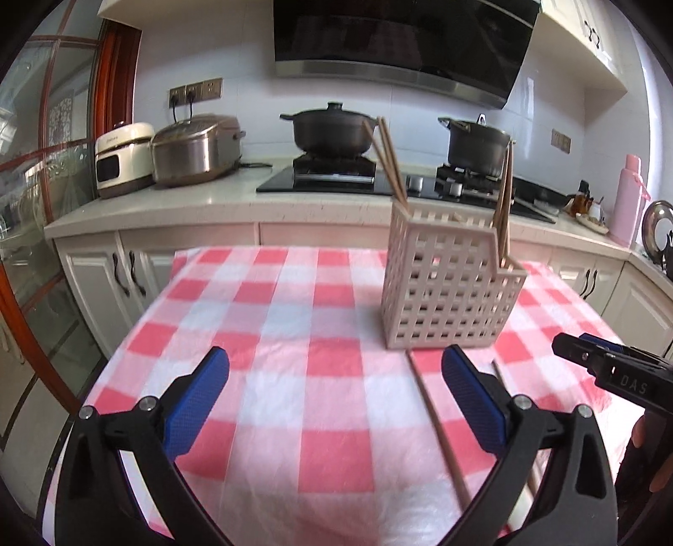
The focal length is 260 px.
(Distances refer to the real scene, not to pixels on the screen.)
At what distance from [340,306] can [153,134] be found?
0.94 m

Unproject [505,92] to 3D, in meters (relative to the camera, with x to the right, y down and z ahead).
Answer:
(0.669, -0.728, 0.660)

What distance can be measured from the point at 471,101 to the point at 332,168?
2.496 feet

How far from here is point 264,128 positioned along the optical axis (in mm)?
870

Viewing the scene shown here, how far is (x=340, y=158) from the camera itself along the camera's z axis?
63.7cm

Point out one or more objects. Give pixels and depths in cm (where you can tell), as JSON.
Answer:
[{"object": "pink flask", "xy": [628, 198]}, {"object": "rice cooker", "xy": [194, 147], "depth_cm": 56.5}, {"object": "red-checked tablecloth", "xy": [269, 378], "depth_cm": 23.2}, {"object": "cream slotted utensil basket", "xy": [449, 290], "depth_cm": 22.8}, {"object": "counter", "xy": [210, 206], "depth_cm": 43.4}]

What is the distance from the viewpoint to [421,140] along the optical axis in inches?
35.83

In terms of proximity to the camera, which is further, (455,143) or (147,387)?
(455,143)

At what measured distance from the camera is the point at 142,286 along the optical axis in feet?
1.77

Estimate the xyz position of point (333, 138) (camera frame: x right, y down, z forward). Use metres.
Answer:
(-0.005, -0.347, 0.590)

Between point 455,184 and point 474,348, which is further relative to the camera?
point 455,184

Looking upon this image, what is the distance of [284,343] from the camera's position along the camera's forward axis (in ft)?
0.90

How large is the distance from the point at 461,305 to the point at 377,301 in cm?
13.5

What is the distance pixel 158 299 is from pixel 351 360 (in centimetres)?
29.5

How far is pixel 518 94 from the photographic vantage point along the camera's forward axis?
752 millimetres

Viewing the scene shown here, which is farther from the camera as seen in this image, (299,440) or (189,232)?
(189,232)

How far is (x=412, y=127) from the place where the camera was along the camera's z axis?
880 mm

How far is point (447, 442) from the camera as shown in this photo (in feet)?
0.56
